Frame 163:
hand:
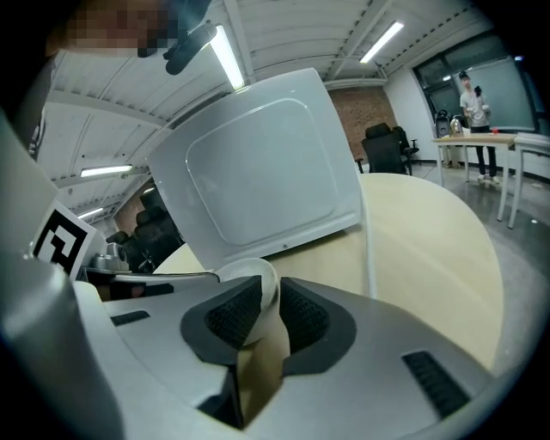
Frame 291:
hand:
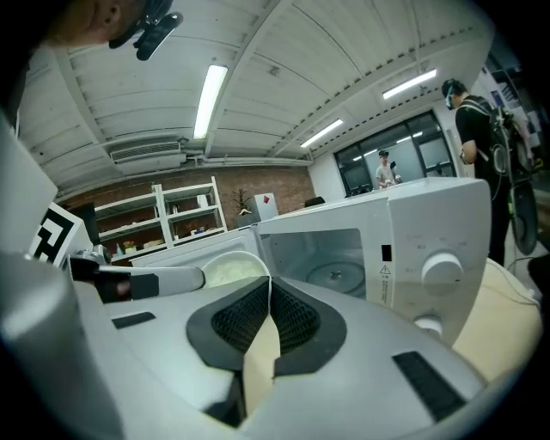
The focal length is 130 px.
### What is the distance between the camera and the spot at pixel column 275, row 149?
Depth: 355.4 centimeters.

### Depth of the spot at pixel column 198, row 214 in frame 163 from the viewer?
19.8 centimeters.

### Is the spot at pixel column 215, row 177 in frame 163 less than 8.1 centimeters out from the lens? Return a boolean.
False

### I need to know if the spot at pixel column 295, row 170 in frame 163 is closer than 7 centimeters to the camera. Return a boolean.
False

